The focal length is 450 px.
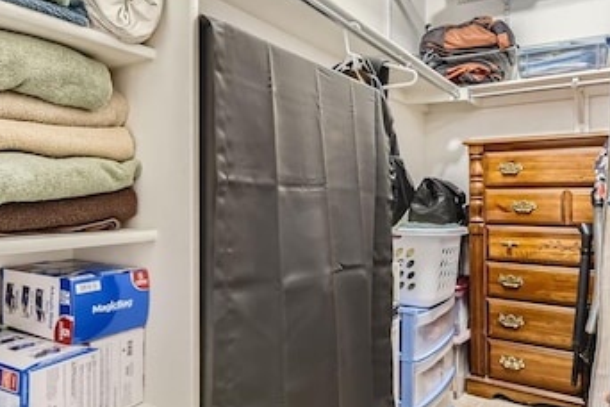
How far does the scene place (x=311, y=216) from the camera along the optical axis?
105cm

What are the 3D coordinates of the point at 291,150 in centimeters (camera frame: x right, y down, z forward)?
(-3, -12, 101)

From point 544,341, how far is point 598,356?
1.60 m

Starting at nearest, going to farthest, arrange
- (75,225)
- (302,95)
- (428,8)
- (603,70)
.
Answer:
1. (75,225)
2. (302,95)
3. (603,70)
4. (428,8)

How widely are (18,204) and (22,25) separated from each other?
0.88 feet

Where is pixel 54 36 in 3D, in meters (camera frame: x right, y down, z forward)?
(-0.40, -0.27, 0.74)

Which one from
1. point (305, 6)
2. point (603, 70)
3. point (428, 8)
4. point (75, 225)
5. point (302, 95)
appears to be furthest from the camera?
point (428, 8)

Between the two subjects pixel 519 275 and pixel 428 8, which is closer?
pixel 519 275

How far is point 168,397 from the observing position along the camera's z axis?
2.80ft

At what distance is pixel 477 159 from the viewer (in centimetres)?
253

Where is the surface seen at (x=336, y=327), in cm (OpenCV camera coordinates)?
(8, 30, 110)

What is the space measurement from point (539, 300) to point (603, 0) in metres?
1.69

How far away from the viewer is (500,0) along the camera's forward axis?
9.11ft

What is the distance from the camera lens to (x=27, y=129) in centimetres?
71

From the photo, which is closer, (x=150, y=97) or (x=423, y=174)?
(x=150, y=97)

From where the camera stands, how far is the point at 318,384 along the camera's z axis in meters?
1.04

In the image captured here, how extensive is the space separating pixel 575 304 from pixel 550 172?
0.68m

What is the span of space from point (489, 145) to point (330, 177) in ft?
5.54

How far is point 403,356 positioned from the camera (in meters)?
2.00

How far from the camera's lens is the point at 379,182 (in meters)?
1.36

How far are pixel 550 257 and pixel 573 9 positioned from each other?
4.71 ft

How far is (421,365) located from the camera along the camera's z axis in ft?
6.69

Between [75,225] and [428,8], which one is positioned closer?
[75,225]
